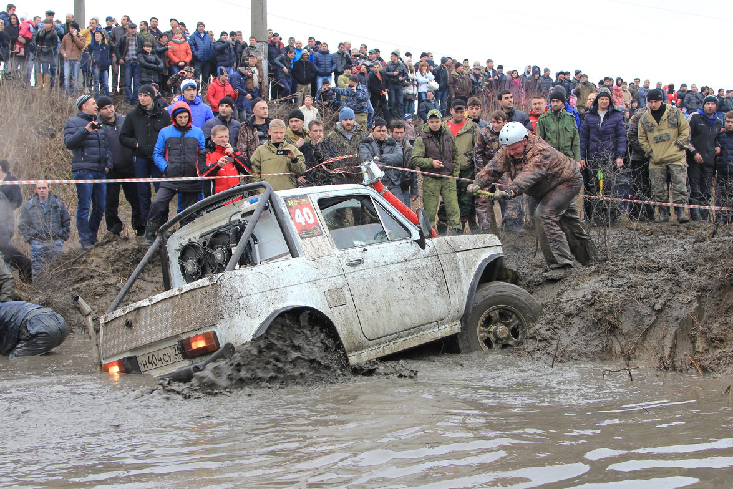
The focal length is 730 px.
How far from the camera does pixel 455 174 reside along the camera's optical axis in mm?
11432

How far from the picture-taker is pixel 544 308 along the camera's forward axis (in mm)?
7602

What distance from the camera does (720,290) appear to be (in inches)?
271

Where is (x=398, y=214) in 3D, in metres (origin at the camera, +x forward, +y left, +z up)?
(6.71, -0.30, 0.27)

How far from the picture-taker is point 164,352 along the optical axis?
222 inches

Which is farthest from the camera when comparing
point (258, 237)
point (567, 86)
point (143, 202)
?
point (567, 86)

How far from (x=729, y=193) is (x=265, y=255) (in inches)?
313

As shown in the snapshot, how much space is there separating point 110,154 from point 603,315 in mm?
7503

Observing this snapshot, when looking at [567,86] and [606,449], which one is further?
[567,86]

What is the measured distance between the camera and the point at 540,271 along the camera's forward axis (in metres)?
8.84

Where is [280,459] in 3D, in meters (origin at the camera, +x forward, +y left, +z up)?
(3.91, 0.46, -1.15)

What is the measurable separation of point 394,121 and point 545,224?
3.64 metres

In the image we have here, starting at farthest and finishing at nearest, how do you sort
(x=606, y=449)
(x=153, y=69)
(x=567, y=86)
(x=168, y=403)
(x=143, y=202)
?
(x=567, y=86), (x=153, y=69), (x=143, y=202), (x=168, y=403), (x=606, y=449)

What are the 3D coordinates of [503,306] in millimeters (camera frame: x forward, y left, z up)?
(7046, -1318, -596)

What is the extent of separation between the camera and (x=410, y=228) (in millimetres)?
6709

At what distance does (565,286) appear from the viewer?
810 centimetres

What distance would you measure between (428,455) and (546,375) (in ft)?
8.41

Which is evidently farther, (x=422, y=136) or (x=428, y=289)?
(x=422, y=136)

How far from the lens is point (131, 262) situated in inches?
416

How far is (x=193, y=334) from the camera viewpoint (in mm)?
5458

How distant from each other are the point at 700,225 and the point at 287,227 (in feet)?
25.6

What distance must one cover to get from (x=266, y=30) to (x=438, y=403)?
14174 mm

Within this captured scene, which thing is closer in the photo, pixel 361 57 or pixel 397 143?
pixel 397 143
